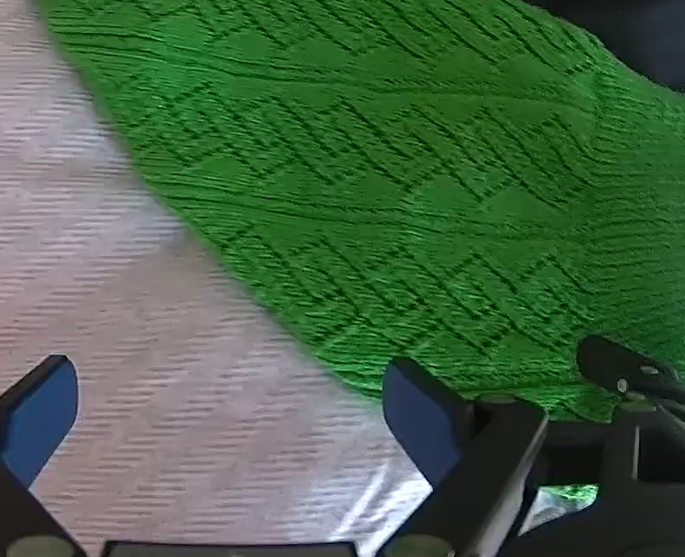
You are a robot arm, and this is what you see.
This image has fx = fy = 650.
Q: What depth would a depth sensor at the camera report for point [322, 133] (centimetres)? Tell me briefly.
A: Roughly 30.5 cm.
Q: How far is point [626, 47] to point [58, 11] (centimetres)? Tell me briefly.
A: roughly 30.8 cm
Q: How far away from the viewer does point [468, 321] sit (centimetres)? Answer in a sentence.
A: I'd say 28.2 cm.
Q: does point [92, 288] exceed 40 cm in distance from the camera
Write 1 for yes and 0 for no.
A: 0
Q: Estimate the distance from the camera to point [58, 11]. (in centimetres) Answer in a sentence.
A: It's roughly 30.4 cm from the lens.
Q: From the viewpoint of this shot, is point [276, 229] under 20 cm away? Write 1 for yes and 0 for no.
A: 0
Q: Measure point [276, 229] to point [322, 133], straight line. (in centimetres) Tell me briefly.
A: Best guess: 5.2 cm.
Q: Please verify whether the lens is less than 58 cm from point [626, 47]. Write 1 for yes and 0 for no.
A: 1
